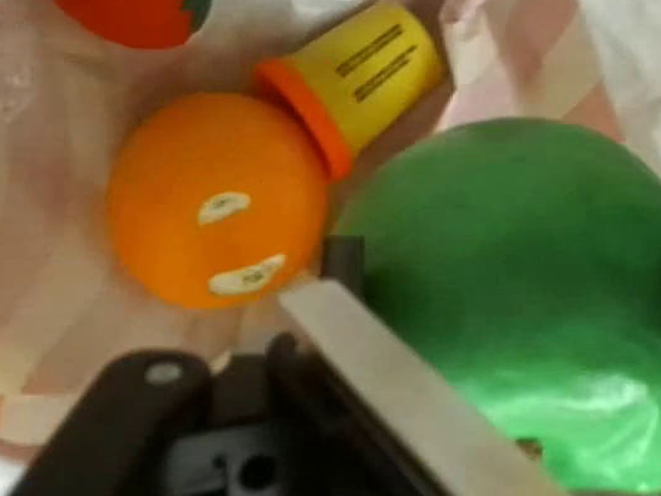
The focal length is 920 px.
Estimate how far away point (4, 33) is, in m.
0.300
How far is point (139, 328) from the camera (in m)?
0.369
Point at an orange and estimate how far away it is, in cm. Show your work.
Position in the image: (213, 186)
Opposite edges: (108, 244), (322, 155)
Apparent size = sqrt((322 - 108)^2 + (244 - 155)^2) = 232 px
True size ≈ 8.5 cm
Depth = focal length * true size / apparent size = 920 * 8.5 / 232 = 33.7 cm
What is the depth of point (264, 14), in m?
0.336
